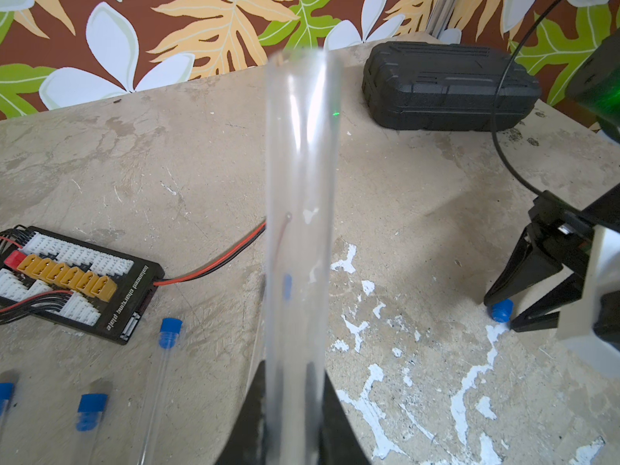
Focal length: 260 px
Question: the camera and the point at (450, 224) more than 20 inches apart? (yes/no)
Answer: no

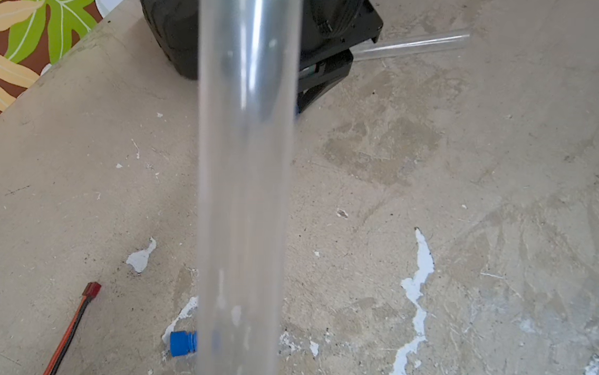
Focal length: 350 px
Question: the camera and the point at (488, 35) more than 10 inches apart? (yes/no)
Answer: yes

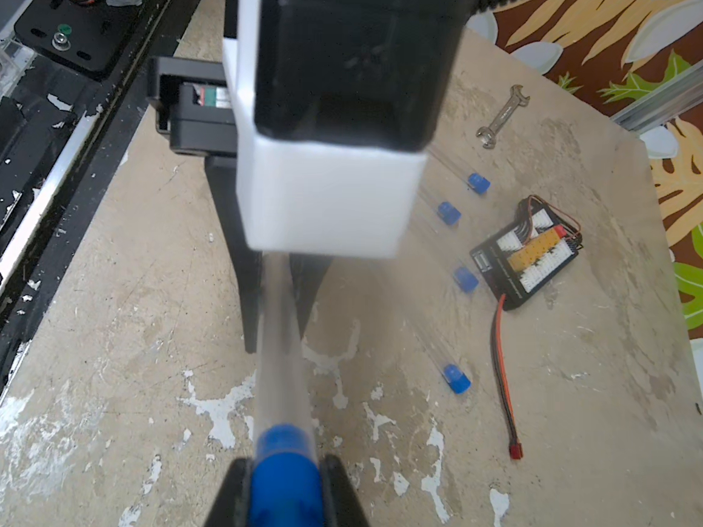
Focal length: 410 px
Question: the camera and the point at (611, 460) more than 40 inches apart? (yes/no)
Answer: no

